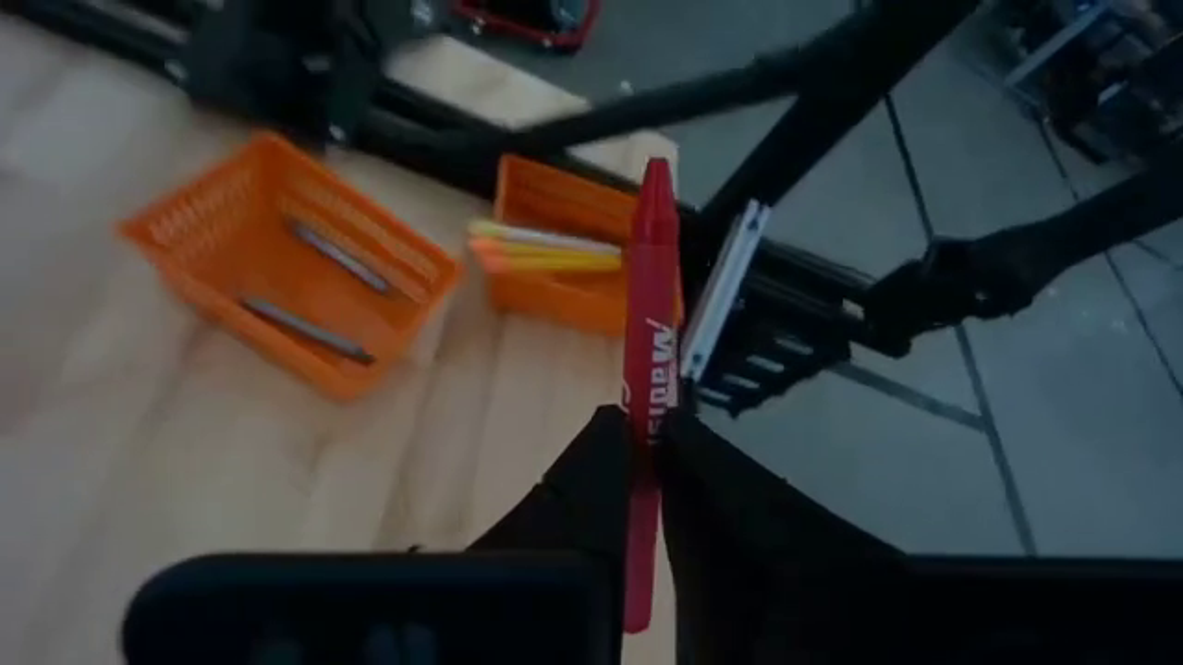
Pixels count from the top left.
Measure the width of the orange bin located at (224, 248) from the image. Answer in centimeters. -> Approximately 15.3 cm
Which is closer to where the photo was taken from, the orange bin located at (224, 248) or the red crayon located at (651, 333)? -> The red crayon
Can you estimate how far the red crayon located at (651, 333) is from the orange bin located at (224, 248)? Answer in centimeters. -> Approximately 37.5 cm
